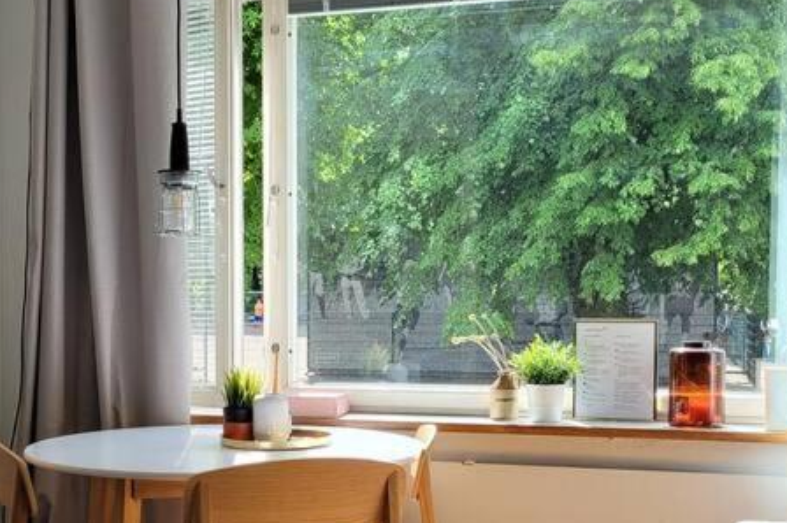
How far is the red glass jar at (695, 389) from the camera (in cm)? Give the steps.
Opposite edges: (696, 341), (695, 428)
True size ~ 23.9 cm
Size in the image = sqrt((696 - 695)**2 + (428 - 341)**2) = 87 px
Focal length ~ 1250 px
Depth = focal length * true size / size in the image = 1250 * 23.9 / 87 = 343.4 cm
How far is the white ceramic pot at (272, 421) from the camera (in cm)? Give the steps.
Opposite edges: (272, 392), (272, 444)
True size ~ 13.2 cm
Size in the image = 444 - 392 = 52 px
Depth = focal length * true size / size in the image = 1250 * 13.2 / 52 = 317.3 cm
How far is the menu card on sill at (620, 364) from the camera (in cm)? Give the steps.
Opposite edges: (615, 318), (615, 422)
True size ~ 29.7 cm
Size in the image = 422 - 318 = 104 px
Depth = focal length * true size / size in the image = 1250 * 29.7 / 104 = 357.0 cm
